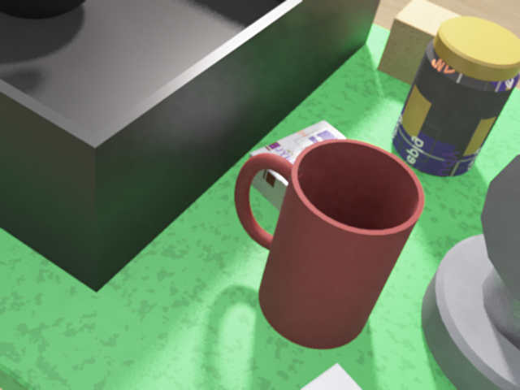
**Range to the jar at <457, 96>? Roughly is fine.**
The scene depth at the jar at <457, 96> is 48 cm.

**Please determine how far apart the surface at <90, 128> and the surface at <19, 162> are. Roughly is fine.**
The vector from the surface at <90, 128> to the surface at <19, 162> has a length of 14 cm.

**If you measured straight from the mug at <322, 253> to the jar at <457, 96> with a ruler, what would you get? Roughly is fine.**
distance from the mug at <322, 253> to the jar at <457, 96> is roughly 20 cm

**Quick one: depth of the surface at <90, 128>? Roughly is fine.**
The depth of the surface at <90, 128> is 50 cm.

**How far into the scene is the mug at <322, 253>, counting from the camera? Roughly is fine.**
By my estimate, the mug at <322, 253> is 34 cm from the camera.

